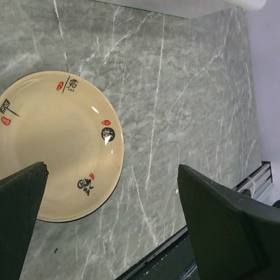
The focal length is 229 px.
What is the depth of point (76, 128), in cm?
26.4
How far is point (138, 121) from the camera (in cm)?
35.7
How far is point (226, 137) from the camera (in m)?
0.545
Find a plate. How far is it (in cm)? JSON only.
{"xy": [54, 143], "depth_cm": 24.6}
